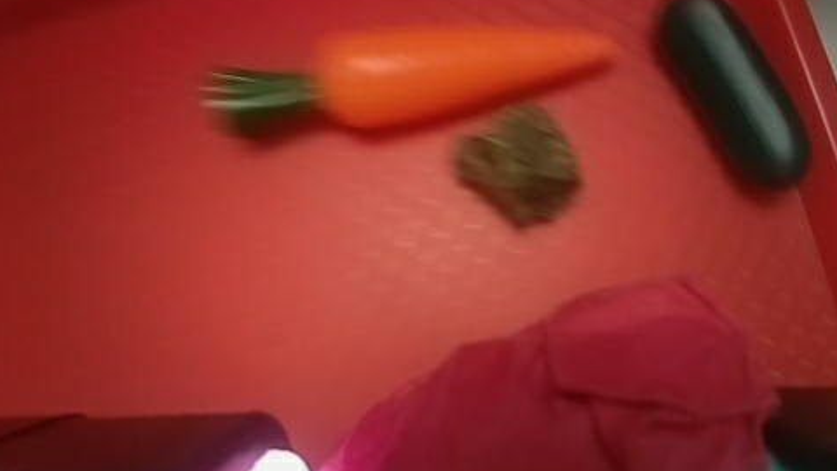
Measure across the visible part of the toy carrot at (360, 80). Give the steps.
Physical size ≈ 13.2 cm
Endpoints: (205, 90), (602, 66)
Size in the image = √((602 − 205)² + (90 − 66)²) = 398 px
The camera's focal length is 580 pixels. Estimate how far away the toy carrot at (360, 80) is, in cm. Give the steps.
Depth = focal length × physical size ÷ size in the image = 580 × 13.2 ÷ 398 = 19.2 cm
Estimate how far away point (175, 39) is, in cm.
20.0
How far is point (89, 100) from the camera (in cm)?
19.7
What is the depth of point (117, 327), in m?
0.187
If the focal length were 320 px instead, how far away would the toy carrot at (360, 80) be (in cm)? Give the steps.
Depth = focal length × physical size ÷ size in the image = 320 × 13.2 ÷ 398 = 10.6 cm
